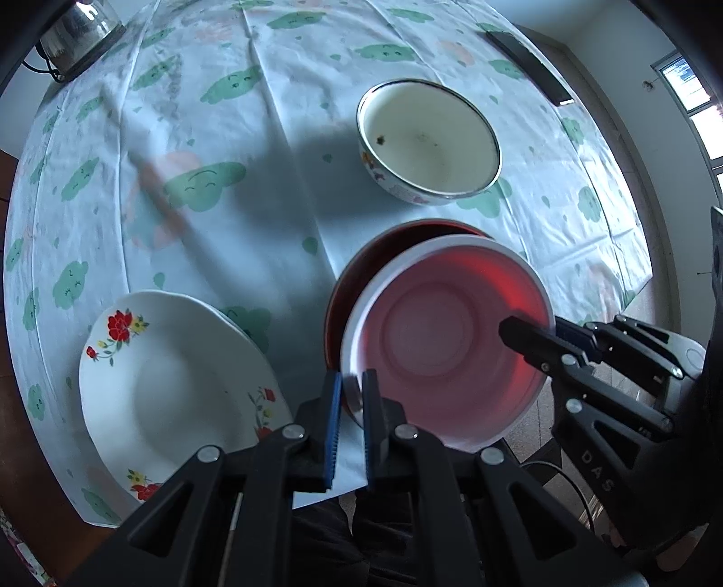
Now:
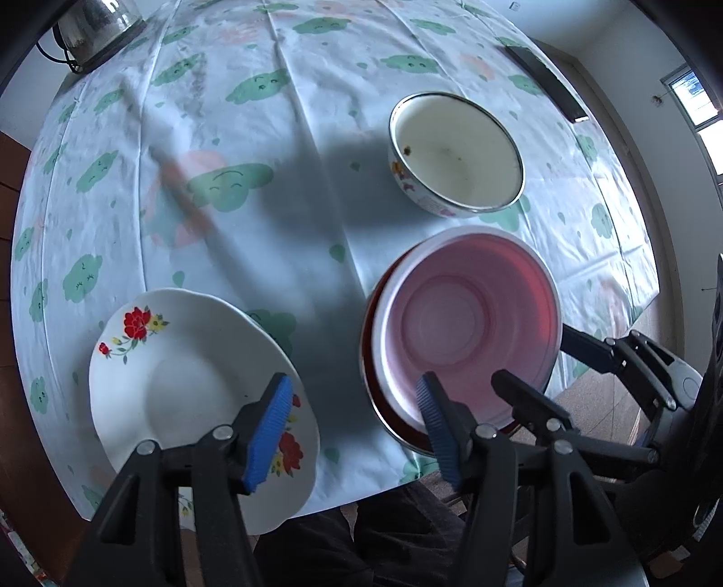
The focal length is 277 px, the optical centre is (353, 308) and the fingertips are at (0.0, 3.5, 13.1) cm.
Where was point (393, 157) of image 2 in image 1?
[362, 147]
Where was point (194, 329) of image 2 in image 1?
[173, 329]
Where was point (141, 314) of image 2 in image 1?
[123, 317]
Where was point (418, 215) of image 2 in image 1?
[391, 203]
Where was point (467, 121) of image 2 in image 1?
[441, 106]
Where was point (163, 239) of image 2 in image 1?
[143, 241]
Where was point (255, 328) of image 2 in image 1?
[230, 327]
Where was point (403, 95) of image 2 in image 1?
[373, 84]
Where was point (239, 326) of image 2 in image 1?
[215, 325]
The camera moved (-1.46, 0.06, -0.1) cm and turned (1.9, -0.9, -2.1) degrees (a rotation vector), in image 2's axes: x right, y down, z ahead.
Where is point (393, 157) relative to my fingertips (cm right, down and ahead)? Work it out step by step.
Same point in image 1: (362, 147)
Lens distortion: too large to triangulate
Depth by eye: about 16.6 cm
Right of the camera: about 2.7 cm
Down from the camera: about -10.2 cm
From the fingertips = (right, down, depth) - fingertips = (2.7, -10.2, 16.6) - (0.0, 3.5, 13.1) = (2.7, -13.7, 3.5) cm
If I closed now, would that point be between the fingertips? no
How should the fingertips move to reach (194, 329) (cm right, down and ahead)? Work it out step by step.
Same point in image 1: (173, 329)
Lens distortion: too large to triangulate
Depth by eye: about 15.4 cm
Right of the camera: about -10.1 cm
Down from the camera: about 1.3 cm
From the fingertips = (right, down, depth) - fingertips = (-10.1, 1.3, 15.4) - (0.0, 3.5, 13.1) = (-10.1, -2.2, 2.3) cm
If I closed now, would that point be between the fingertips? no
